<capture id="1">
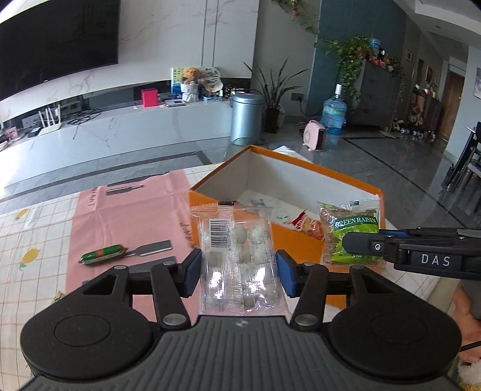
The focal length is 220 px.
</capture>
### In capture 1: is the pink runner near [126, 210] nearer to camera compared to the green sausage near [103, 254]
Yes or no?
no

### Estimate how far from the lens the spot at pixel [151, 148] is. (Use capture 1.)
about 1.60 m

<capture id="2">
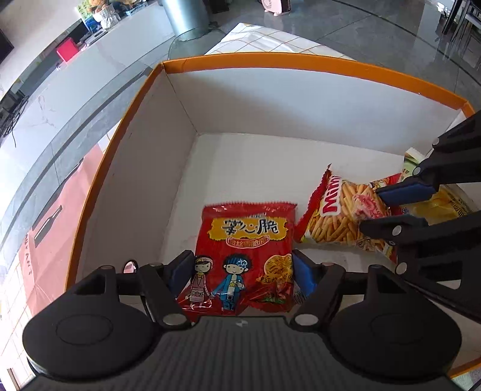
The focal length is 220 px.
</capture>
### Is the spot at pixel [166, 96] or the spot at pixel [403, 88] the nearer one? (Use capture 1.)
the spot at pixel [166, 96]

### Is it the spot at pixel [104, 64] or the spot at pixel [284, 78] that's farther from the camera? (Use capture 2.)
the spot at pixel [104, 64]

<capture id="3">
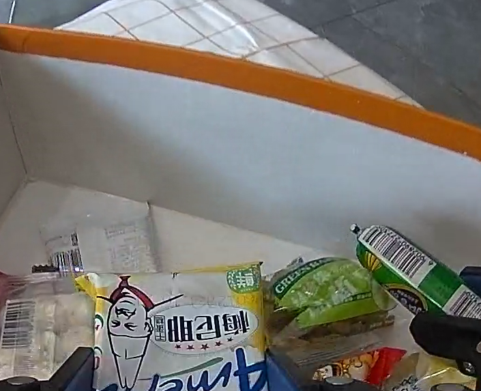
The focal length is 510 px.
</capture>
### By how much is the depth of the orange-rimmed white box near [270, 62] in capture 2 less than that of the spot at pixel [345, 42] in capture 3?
1.03 m

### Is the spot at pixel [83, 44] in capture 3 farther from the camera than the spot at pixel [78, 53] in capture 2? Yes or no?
no

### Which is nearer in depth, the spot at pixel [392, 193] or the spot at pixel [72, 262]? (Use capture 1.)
the spot at pixel [72, 262]

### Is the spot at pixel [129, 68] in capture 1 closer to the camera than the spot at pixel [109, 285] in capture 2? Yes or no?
no

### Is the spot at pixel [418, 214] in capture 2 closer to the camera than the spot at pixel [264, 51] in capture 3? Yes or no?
yes

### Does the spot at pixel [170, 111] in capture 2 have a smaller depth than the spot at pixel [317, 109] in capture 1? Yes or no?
yes

